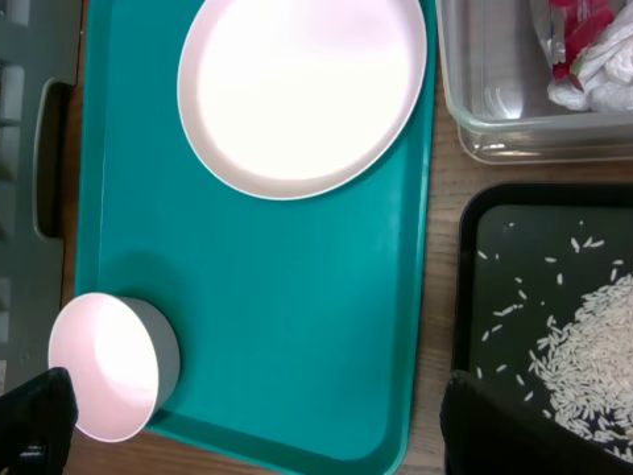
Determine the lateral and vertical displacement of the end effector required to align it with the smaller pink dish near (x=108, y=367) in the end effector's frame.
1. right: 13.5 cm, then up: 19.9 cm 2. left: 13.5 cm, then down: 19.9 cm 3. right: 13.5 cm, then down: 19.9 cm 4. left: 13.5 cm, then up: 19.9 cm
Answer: 2
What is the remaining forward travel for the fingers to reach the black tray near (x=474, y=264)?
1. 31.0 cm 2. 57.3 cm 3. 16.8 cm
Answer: 3
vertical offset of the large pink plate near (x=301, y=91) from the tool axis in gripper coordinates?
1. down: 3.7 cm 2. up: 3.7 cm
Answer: 2
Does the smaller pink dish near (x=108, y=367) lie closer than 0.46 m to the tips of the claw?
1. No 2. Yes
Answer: 2
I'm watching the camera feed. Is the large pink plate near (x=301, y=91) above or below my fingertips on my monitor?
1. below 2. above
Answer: 2
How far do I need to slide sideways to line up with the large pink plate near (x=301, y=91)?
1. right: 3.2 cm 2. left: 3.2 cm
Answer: 1
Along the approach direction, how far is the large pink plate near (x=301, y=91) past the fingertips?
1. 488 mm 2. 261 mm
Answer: 2
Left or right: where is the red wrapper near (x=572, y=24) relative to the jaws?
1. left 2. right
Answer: 2
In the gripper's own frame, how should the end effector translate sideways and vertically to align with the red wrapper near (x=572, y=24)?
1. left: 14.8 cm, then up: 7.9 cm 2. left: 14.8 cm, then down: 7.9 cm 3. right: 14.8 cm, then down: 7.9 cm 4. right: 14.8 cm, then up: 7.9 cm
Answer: 4
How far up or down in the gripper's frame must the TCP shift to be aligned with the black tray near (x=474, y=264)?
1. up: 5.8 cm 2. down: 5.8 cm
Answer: 2
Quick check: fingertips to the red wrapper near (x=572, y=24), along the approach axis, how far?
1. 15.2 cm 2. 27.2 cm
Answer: 1
